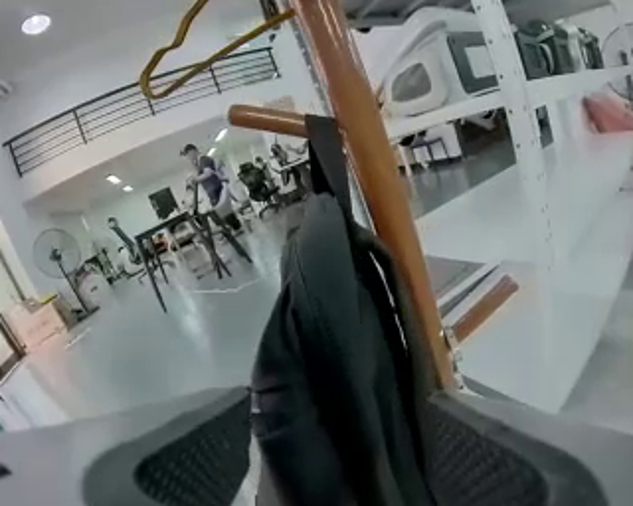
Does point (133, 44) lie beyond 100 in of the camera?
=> Yes
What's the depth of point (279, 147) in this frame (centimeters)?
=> Roughly 562.0 cm
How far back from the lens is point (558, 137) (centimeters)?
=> Roughly 171.2 cm
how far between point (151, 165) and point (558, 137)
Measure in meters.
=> Roughly 6.334 m
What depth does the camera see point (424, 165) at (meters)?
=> Roughly 4.072 m
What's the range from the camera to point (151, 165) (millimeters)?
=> Roughly 5419 mm
